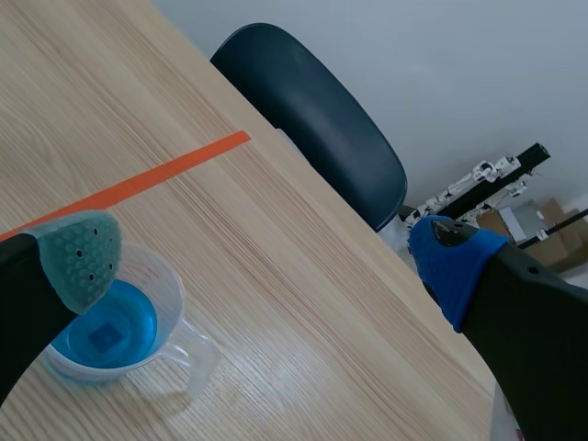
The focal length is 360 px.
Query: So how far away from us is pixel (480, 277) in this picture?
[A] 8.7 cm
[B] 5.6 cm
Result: A
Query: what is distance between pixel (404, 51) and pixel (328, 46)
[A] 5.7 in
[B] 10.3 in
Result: B
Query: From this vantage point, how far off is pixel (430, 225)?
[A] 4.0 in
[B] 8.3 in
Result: A
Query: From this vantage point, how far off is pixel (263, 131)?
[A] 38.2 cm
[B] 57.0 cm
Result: B
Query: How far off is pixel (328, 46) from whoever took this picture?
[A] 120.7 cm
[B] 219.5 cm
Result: A
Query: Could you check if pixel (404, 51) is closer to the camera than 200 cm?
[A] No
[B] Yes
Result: B
